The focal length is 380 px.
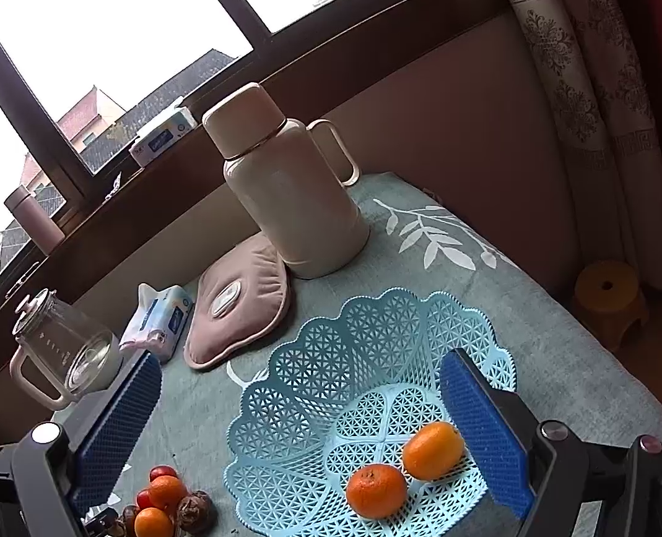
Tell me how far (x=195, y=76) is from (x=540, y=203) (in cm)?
88.5

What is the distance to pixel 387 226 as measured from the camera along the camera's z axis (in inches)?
19.12

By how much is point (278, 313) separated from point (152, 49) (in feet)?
2.155

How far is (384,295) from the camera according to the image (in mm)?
314

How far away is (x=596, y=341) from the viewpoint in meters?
0.239

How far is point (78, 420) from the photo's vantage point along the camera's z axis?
0.244ft

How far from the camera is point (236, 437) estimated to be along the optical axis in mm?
278

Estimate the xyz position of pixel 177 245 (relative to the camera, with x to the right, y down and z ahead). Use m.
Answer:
(-0.301, -0.044, 0.707)

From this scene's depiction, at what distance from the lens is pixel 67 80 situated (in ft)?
2.079

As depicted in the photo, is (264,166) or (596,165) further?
(596,165)

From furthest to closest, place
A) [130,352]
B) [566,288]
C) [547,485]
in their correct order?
[566,288], [130,352], [547,485]

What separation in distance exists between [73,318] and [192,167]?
1.164 feet

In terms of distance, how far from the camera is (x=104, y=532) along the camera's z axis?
250 mm

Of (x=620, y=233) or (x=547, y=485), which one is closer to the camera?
(x=547, y=485)

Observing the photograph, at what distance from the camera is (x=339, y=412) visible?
31.3cm

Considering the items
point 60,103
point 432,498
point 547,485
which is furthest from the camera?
point 60,103

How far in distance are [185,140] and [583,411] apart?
2.251ft

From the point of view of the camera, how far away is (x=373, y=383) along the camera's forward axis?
0.318m

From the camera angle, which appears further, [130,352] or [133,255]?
[133,255]

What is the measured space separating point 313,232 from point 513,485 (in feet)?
1.344

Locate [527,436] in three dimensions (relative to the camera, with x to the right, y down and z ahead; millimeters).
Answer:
(47, 39, 74)

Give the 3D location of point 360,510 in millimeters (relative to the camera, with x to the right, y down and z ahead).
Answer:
(22, 156, 211)

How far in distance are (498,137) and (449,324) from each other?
65.4 cm
